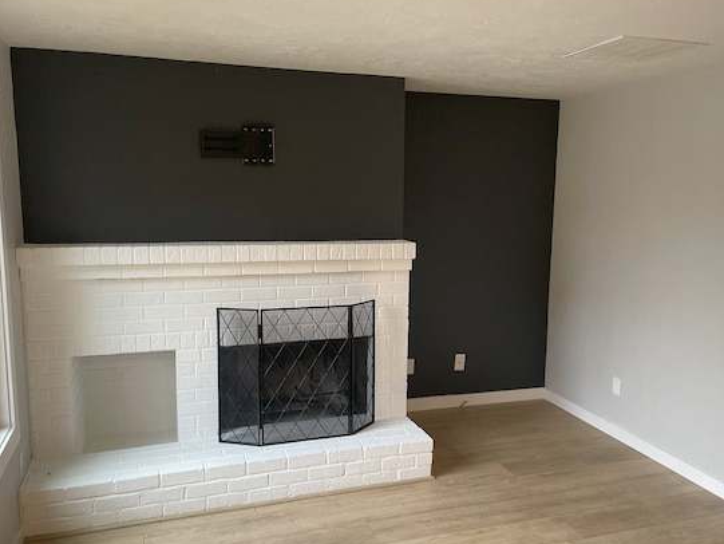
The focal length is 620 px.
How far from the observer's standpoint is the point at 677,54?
2.76m

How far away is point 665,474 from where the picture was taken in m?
3.36

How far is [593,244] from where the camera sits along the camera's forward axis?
4.04 m

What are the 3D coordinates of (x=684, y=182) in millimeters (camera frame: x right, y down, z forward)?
(1742, -481, 3308)

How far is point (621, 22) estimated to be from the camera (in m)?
2.26

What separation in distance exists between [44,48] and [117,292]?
1173mm

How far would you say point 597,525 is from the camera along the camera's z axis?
2.84 metres

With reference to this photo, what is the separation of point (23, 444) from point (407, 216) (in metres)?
2.49

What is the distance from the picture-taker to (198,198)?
3.25 m

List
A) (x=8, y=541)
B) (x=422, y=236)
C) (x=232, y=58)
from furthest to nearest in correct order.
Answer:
(x=422, y=236) → (x=232, y=58) → (x=8, y=541)

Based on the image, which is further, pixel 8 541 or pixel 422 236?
pixel 422 236

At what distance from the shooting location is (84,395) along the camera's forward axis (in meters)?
3.31

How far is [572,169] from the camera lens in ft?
13.9

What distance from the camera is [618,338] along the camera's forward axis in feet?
12.6

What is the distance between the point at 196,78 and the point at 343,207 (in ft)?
3.29

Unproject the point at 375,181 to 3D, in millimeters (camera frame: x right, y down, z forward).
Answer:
(77, -513, 3543)

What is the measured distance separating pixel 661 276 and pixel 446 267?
4.47 ft

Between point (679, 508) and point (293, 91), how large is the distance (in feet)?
9.46

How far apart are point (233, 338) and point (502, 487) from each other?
1.60m

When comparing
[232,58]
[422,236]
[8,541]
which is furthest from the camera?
[422,236]

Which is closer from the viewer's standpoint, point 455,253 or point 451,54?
point 451,54

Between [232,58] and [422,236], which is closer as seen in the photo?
[232,58]

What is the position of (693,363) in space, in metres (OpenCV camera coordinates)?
(1.78, 0.49, 3.26)
